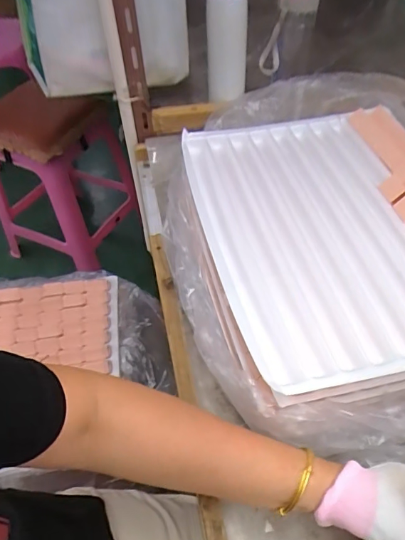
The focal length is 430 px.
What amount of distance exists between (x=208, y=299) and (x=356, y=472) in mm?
260

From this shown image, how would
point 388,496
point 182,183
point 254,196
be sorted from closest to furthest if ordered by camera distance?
point 388,496 → point 182,183 → point 254,196

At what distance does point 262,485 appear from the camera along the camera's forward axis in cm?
32.9

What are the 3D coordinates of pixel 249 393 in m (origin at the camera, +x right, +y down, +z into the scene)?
(0.042, 0.110, 0.370)

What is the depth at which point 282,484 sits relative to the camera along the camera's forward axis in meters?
0.327

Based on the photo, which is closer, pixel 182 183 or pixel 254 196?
pixel 182 183

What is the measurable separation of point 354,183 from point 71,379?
21.36 inches

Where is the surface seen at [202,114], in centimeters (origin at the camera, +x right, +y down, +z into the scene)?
(0.2, -27.3, 79.2)

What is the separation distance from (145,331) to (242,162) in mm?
342

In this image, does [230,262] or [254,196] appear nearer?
[254,196]

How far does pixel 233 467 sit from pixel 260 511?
0.099 metres

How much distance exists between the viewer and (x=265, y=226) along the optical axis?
760 millimetres

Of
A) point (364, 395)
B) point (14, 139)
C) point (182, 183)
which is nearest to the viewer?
point (364, 395)

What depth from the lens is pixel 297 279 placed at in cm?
81.9

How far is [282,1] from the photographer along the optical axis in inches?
28.10

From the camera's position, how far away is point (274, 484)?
0.327 meters

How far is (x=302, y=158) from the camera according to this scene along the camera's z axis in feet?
2.181

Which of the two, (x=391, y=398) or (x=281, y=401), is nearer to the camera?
(x=281, y=401)

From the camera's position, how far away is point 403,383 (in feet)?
1.257

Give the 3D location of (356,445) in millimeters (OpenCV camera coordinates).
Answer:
(138, 157, 361)

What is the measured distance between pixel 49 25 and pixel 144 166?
0.821 feet

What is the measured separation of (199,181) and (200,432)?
40.1 centimetres

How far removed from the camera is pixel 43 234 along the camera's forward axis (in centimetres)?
148.9
